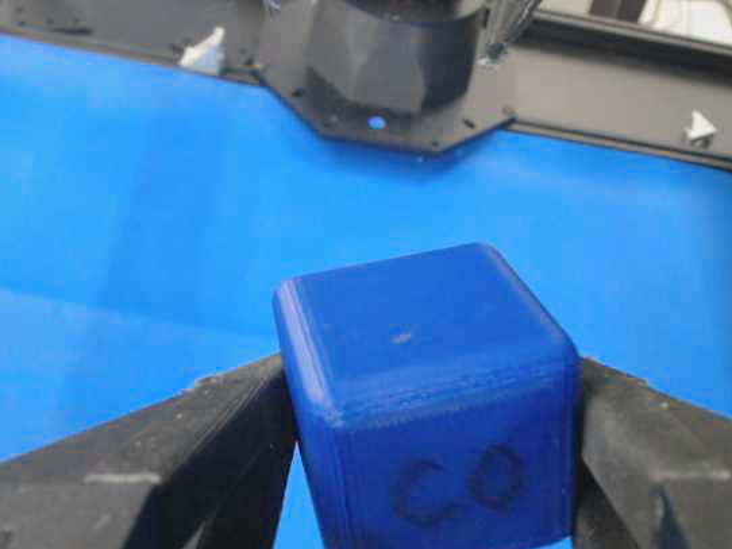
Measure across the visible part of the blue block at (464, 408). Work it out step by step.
Actual span ≈ 3.9 cm
Edge pixels: (299, 439), (578, 387)
Span in the image = sqrt((578 - 299)^2 + (439 - 387)^2) = 284 px
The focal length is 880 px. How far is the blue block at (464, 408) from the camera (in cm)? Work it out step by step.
Distance = focal length * actual span / span in the image = 880 * 3.9 / 284 = 12.1 cm
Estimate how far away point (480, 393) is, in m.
0.117
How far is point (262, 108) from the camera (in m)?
0.639
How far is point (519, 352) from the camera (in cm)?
12.1
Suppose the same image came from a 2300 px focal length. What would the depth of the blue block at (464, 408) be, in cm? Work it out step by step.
Distance = focal length * actual span / span in the image = 2300 * 3.9 / 284 = 31.6 cm
